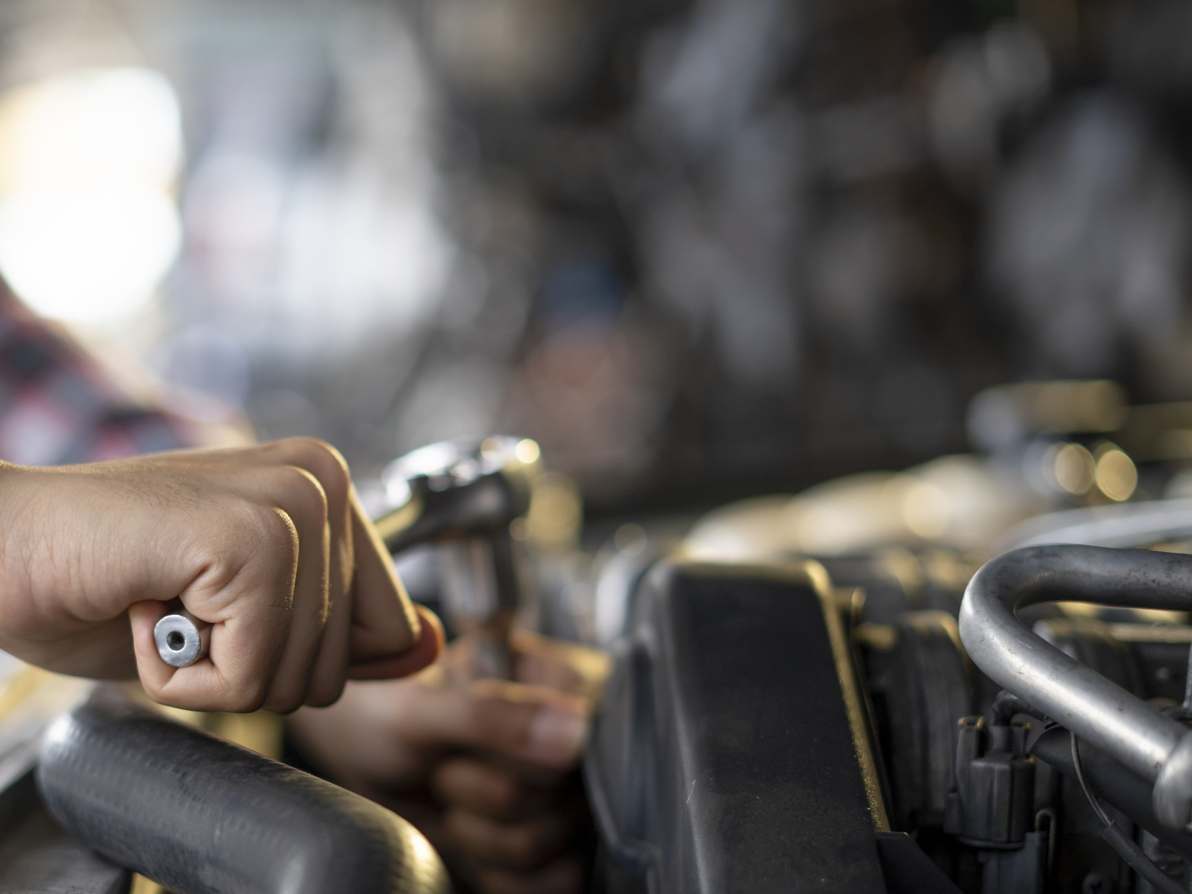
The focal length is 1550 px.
depth of the metal pipe at [1062, 669]
1: 0.423 m 2: 0.260 m
1
Any idea how far the metal pipe at [1062, 669] is from the black plastic engine cover at [753, 830]?
1: 0.027 m 2: 0.096 m 3: 0.051 m 4: 0.014 m
2
